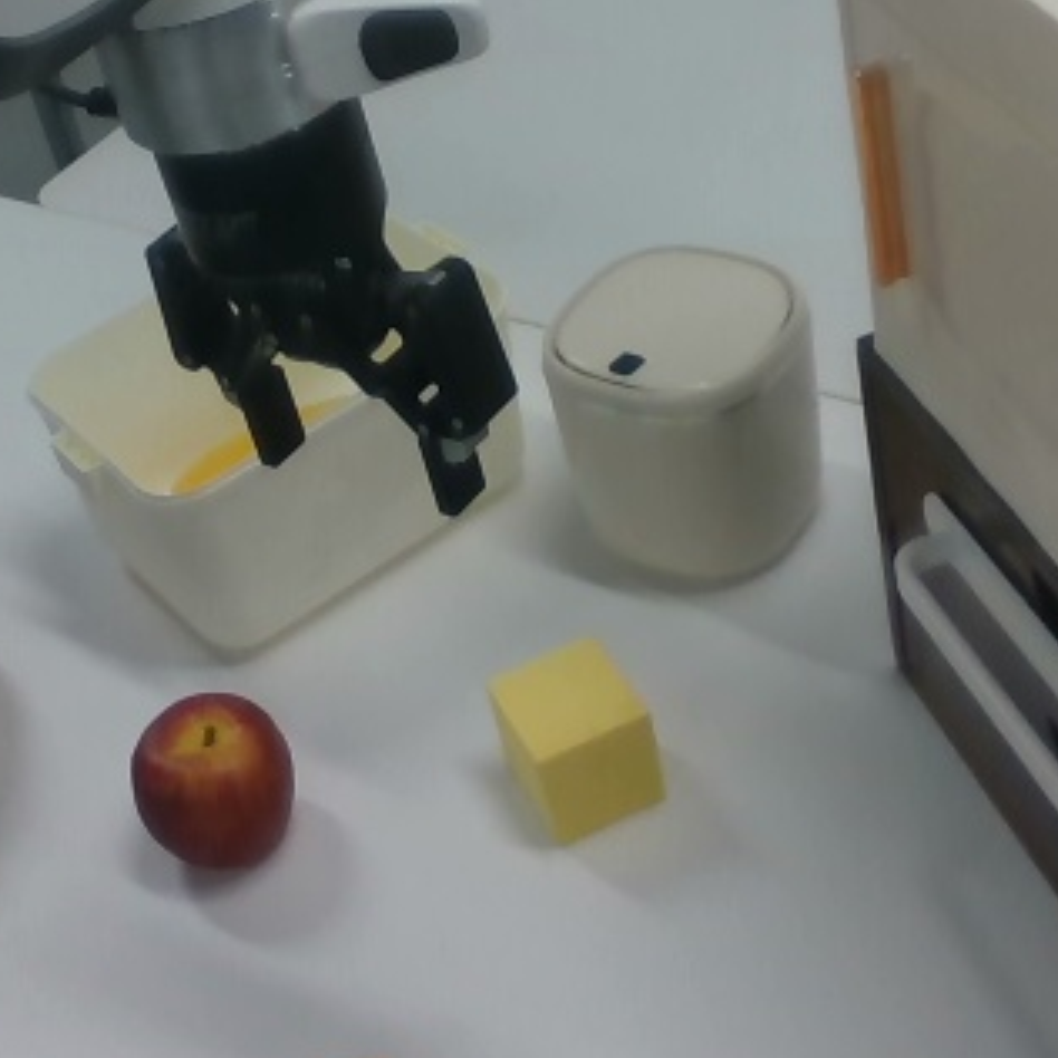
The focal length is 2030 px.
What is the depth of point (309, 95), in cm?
66.3
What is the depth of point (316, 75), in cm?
65.8
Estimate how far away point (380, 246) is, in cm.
71.0
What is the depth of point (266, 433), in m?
0.800
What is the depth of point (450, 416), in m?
0.712
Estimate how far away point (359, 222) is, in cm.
69.9
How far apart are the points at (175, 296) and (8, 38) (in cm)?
21.5
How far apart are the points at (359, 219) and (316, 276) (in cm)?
3.0
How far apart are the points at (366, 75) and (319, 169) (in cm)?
3.8
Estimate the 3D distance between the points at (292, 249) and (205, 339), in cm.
11.7
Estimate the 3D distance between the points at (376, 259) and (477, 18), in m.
0.096
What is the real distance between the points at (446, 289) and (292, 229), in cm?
5.7
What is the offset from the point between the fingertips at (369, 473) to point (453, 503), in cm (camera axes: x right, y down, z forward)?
3.1, 0.7, -3.9
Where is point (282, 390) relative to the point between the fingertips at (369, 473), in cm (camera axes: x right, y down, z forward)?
-3.5, -3.1, 1.9
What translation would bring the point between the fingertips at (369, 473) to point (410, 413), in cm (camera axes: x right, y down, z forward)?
1.5, -2.8, -6.0
